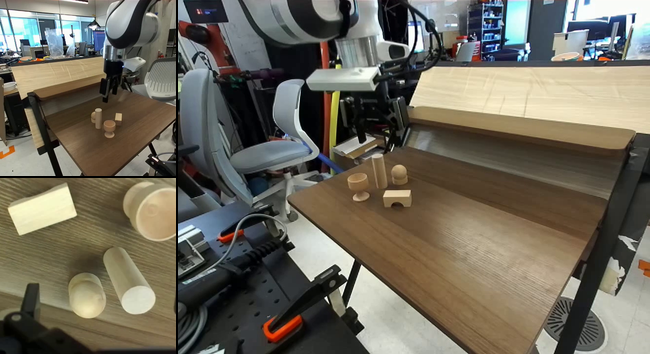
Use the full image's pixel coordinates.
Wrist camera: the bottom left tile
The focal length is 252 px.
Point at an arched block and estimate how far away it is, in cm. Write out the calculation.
Position in the image: (43, 210)
Endpoints: (12, 220), (72, 199)
Size in the image = sqrt((72 - 12)^2 + (220 - 199)^2) = 64 px
True size: about 6.3 cm
Depth = focal length * true size / size in the image = 252 * 6.3 / 64 = 24.8 cm
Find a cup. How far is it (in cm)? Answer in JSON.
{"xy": [161, 212], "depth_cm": 23.9}
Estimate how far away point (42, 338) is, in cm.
9.4
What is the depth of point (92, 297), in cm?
27.4
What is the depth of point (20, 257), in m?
0.304
